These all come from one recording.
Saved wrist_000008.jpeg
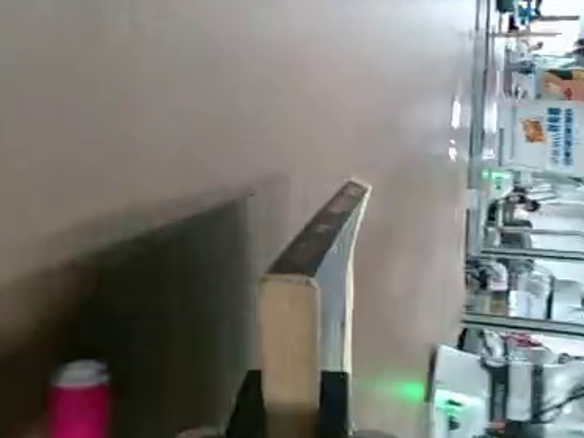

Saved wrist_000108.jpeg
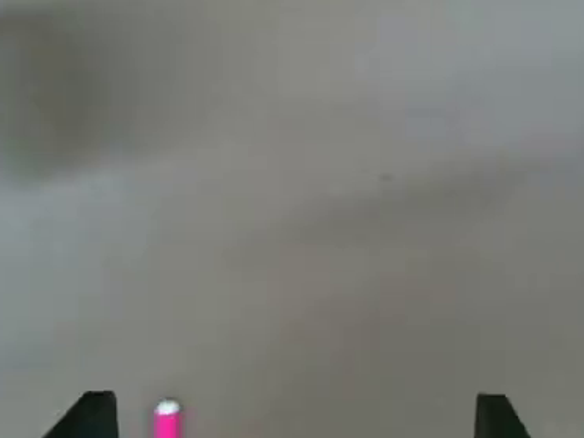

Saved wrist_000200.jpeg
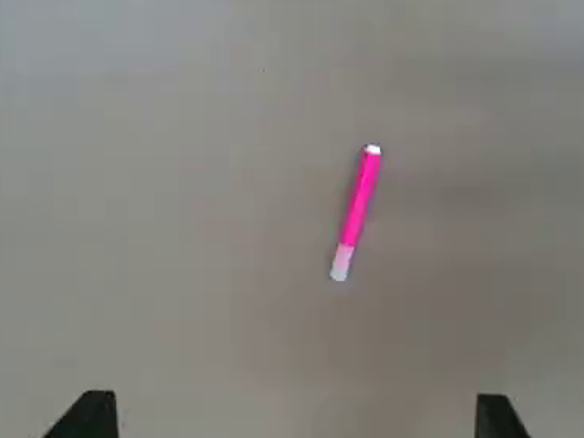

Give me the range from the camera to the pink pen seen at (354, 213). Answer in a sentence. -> From the look of it, the pink pen seen at (354, 213) is 56.2 cm from the camera.
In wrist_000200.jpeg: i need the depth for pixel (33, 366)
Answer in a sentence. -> In camera coordinates, pixel (33, 366) has a depth of 62.6 cm.
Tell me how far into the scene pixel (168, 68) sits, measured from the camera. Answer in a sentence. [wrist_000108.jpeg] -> Pixel (168, 68) lies at roughly 44.0 cm from the camera.
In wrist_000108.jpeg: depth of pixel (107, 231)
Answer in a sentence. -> Pixel (107, 231) appears at a camera distance of 44.7 cm.
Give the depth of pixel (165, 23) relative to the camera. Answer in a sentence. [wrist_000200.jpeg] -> Measured from the camera, pixel (165, 23) is 52.9 cm away.
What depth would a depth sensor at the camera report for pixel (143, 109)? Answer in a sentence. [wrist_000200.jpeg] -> The camera sees pixel (143, 109) at a depth of 55.0 cm.
